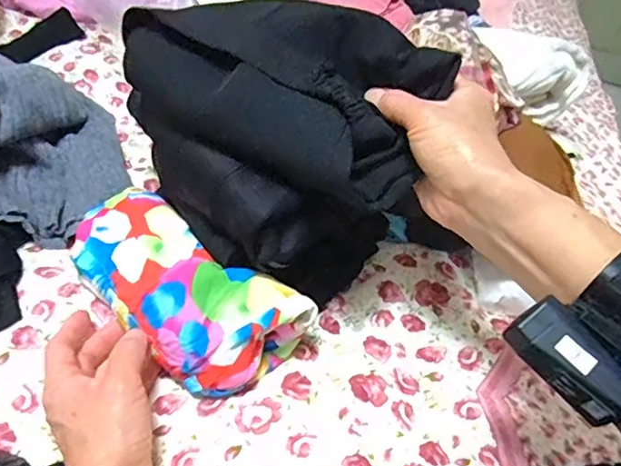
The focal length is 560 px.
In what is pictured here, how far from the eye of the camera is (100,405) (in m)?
0.351

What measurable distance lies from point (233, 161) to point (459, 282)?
24.7cm

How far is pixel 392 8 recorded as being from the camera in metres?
0.597

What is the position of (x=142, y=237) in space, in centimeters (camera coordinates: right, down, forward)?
(-13.5, 0.4, 44.3)

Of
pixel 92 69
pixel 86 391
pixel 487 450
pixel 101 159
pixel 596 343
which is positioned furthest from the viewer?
pixel 92 69

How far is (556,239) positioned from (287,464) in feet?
0.730

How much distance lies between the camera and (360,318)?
1.557ft

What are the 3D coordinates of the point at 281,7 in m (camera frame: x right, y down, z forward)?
(-0.022, -0.175, 0.428)

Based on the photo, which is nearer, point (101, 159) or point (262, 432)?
point (262, 432)

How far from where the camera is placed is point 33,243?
1.623ft

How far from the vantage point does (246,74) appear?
38.3cm

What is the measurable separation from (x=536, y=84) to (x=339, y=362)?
1.178ft

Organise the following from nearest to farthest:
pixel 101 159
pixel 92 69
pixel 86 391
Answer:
pixel 86 391 < pixel 101 159 < pixel 92 69

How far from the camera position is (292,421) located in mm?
392

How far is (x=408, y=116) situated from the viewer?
0.368 metres

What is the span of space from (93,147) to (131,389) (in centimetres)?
30.1

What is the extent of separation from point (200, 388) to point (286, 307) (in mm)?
88

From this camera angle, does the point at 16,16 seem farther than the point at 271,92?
Yes

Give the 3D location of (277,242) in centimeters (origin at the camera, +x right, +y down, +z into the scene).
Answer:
(-2.3, 0.7, 38.7)

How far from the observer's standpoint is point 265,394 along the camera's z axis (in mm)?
408

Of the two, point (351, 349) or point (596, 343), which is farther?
point (351, 349)

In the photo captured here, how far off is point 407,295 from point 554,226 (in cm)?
19.3

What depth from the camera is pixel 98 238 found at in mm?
456
